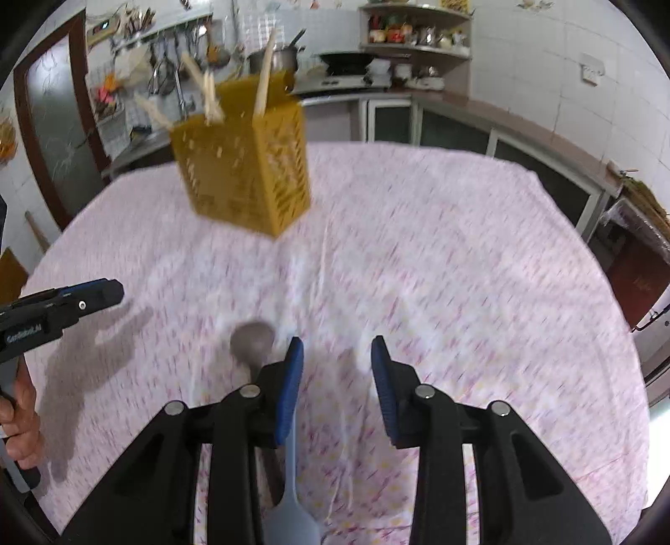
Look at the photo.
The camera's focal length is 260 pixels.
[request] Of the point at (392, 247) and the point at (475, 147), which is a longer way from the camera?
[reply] The point at (475, 147) lies farther out.
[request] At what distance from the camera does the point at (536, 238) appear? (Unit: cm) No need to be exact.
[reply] That's 25cm.
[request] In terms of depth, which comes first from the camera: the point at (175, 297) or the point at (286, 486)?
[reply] The point at (286, 486) is nearer the lens.
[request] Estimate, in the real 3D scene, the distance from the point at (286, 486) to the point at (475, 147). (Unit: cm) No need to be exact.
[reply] Around 129cm.
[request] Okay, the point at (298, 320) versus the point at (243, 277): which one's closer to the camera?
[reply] The point at (298, 320), by the look of it.
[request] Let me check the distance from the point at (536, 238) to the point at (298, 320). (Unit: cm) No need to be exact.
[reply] The distance is about 29cm.
